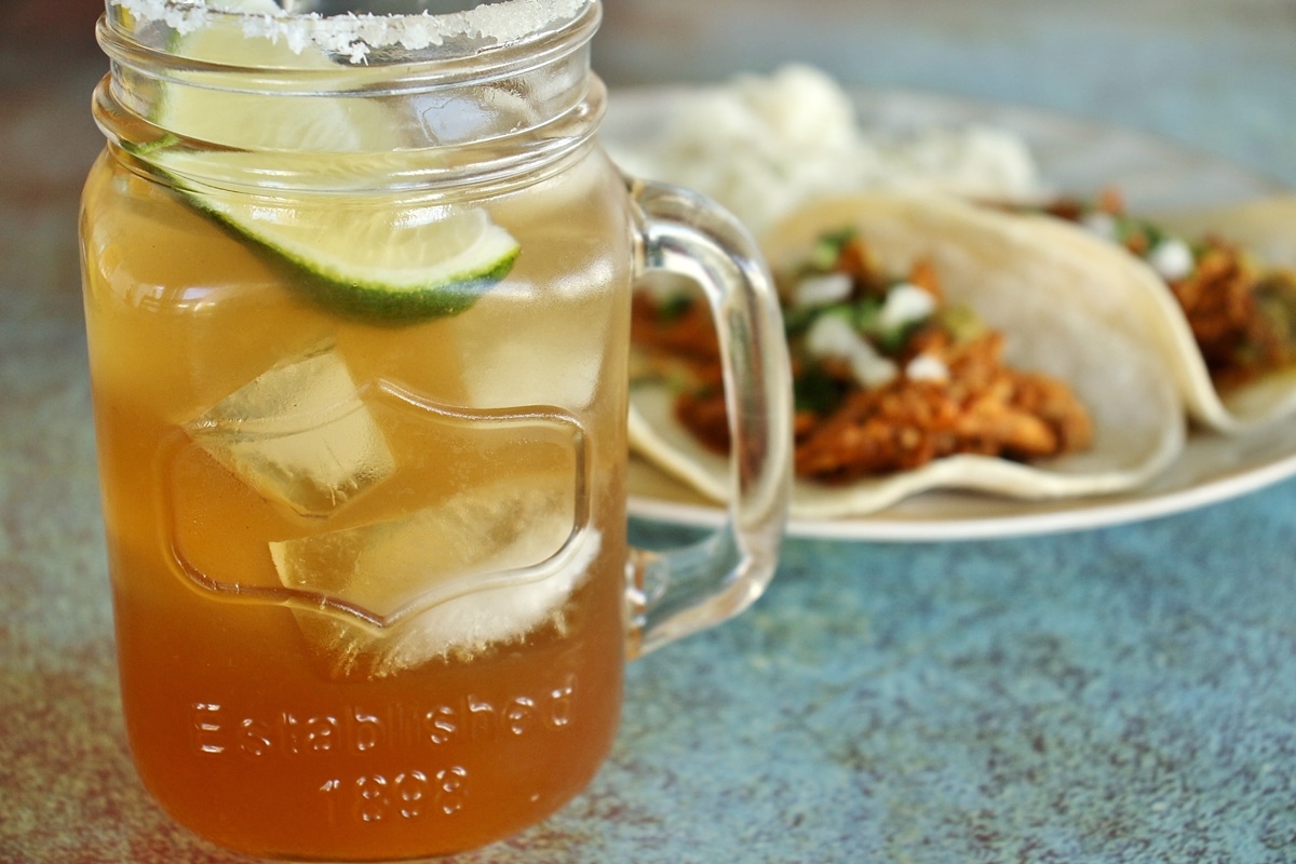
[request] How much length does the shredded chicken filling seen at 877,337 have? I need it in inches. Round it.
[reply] 4 in.
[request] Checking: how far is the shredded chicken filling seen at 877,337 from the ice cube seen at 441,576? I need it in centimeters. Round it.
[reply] 17 cm.
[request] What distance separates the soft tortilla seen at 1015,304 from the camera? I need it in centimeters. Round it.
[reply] 48 cm.
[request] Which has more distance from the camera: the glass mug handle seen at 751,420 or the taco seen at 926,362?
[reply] The taco.
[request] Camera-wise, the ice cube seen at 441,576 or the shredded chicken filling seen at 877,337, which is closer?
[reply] The ice cube.
